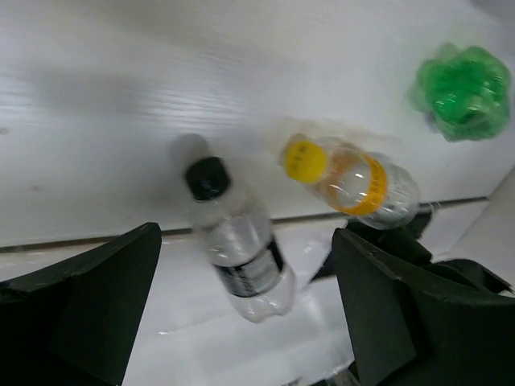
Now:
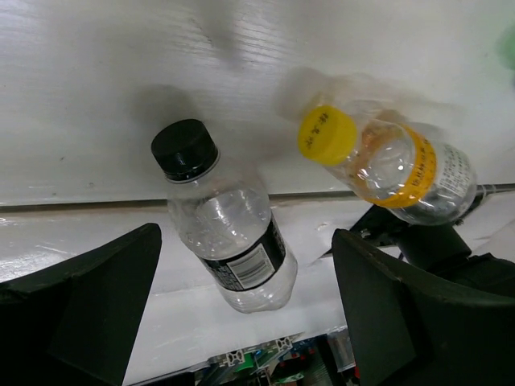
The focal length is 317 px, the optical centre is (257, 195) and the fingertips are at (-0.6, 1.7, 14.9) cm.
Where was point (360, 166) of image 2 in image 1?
[331, 182]
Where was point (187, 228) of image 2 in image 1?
[209, 239]
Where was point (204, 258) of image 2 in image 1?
[223, 265]
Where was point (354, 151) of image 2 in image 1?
[326, 171]
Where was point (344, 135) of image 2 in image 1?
[318, 160]
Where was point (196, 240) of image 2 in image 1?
[217, 249]
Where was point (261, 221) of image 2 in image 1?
[266, 233]
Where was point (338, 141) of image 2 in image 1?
[315, 163]
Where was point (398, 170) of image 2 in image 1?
[360, 183]
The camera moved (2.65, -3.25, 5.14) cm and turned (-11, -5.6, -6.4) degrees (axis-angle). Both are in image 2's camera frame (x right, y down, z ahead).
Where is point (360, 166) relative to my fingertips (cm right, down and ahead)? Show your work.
Same point in image 1: (331, 182)
Lens distortion: small
With the camera's turn undone = (331, 182) rotated by (11, 5.6, 6.4) degrees = (371, 129)
Disparity in y = 129 - 166 = -37 px
Pixels from centre = 129 - 195 = -66 px
Depth = (focal length * move down - pixels from centre * move ahead) / disparity = (317 * (-3.25) - (-66) * 5.14) / (-37) = (-1030.25 - (-339.24)) / (-37) = -691.01 / (-37) = 18.7 cm
Right of the camera = (x - centre x) * depth / focal length = (360 - 257) * 18.7 / 317 = 6.1 cm
Down from the camera = (y - centre y) * depth / focal length = (166 - 195) * 18.7 / 317 = -1.7 cm
From the fingertips = (right, down, depth) - fingertips = (6.1, -1.7, 18.7) - (-0.6, 1.7, 14.9) = (6.7, -3.4, 3.8) cm
Between the fingers? no
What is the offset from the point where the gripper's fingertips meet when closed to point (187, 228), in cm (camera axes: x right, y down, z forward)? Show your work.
Same point in image 1: (209, 239)
Lens distortion: small
With the camera's turn undone = (209, 239) rotated by (11, 5.6, 6.4) degrees = (239, 174)
Disparity in y = 174 - 228 = -54 px
Pixels from centre = 174 - 195 = -21 px
Depth = (focal length * move down - pixels from centre * move ahead) / disparity = (317 * (-3.25) - (-21) * 5.14) / (-54) = (-1030.25 - (-107.94)) / (-54) = -922.31 / (-54) = 17.1 cm
Right of the camera = (x - centre x) * depth / focal length = (187 - 257) * 17.1 / 317 = -3.8 cm
Down from the camera = (y - centre y) * depth / focal length = (228 - 195) * 17.1 / 317 = 1.8 cm
From the fingertips = (right, down, depth) - fingertips = (-3.8, 1.8, 17.1) - (-0.6, 1.7, 14.9) = (-3.2, 0.1, 2.2) cm
Between the fingers? maybe
